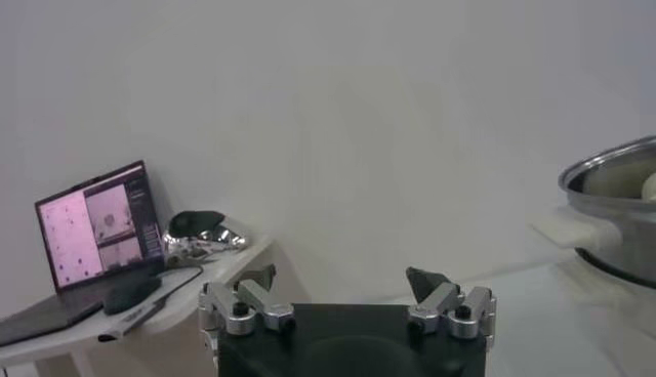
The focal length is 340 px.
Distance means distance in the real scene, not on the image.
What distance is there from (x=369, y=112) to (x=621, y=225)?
48.0 centimetres

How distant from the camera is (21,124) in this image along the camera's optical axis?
90.6cm

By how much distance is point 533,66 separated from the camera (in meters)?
0.603

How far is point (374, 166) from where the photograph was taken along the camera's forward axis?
0.699m

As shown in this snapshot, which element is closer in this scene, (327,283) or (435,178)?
(435,178)

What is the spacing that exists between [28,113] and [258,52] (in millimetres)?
684

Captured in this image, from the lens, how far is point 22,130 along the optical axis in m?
0.910

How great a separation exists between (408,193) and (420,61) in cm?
25.7

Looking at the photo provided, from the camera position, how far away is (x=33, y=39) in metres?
0.853

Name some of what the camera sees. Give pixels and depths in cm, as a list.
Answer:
- laptop [87, 240]: 86.1 cm

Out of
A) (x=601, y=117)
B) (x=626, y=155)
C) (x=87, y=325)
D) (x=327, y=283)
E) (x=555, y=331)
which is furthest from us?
(x=327, y=283)

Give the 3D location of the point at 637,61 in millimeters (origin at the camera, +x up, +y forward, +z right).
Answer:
(216, 564, 518)

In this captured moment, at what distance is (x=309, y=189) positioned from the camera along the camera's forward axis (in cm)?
74.1

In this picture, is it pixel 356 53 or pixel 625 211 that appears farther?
pixel 356 53

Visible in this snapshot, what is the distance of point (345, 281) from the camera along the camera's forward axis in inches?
29.59

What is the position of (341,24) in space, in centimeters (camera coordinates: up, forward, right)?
(33.2, 67.3, 2.4)

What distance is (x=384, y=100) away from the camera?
0.675 metres

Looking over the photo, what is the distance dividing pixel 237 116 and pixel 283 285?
0.403 metres
